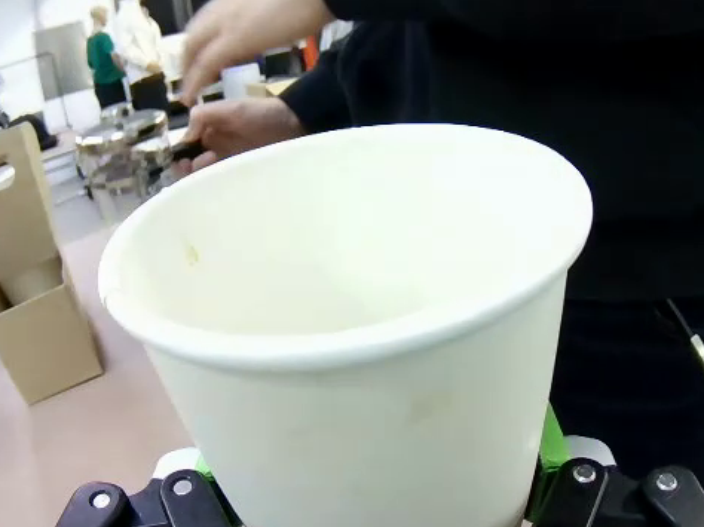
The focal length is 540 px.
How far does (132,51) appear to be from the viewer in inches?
144.81

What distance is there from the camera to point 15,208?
0.439 m

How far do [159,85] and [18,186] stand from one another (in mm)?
3928

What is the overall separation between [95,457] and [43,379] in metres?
0.113

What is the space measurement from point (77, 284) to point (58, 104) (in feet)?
19.429

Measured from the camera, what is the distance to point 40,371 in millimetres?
410

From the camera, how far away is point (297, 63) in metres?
5.382

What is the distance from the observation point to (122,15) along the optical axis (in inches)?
141.32

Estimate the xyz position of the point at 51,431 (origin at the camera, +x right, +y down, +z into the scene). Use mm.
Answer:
(-243, 135, 376)

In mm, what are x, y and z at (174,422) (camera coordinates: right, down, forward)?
(-132, 118, 377)

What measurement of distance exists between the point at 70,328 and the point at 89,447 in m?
0.112

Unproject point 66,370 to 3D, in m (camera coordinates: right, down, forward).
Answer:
(-0.251, 0.094, 0.424)

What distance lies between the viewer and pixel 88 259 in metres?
0.708

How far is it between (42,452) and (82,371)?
92 mm

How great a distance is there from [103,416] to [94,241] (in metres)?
0.454

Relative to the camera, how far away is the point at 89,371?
0.437 m

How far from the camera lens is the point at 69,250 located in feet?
2.468

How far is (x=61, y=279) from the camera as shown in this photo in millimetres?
504
